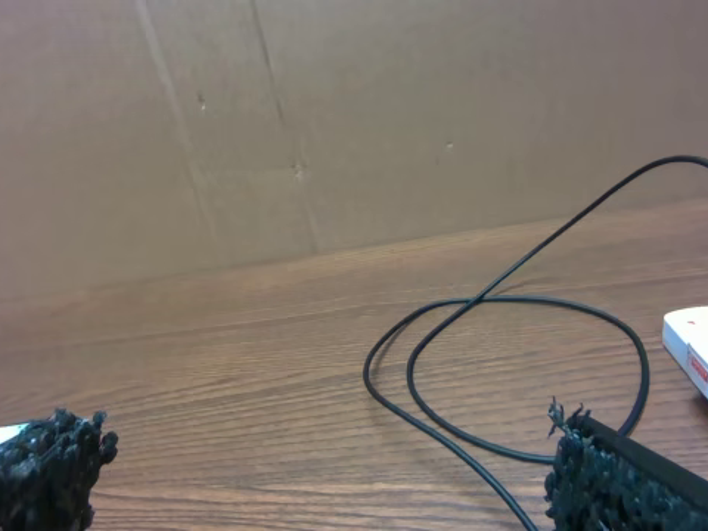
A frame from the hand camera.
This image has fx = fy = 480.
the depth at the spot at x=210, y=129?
599mm
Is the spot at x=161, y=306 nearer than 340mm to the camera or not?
No
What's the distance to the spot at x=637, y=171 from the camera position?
528mm
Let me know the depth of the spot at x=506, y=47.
523mm
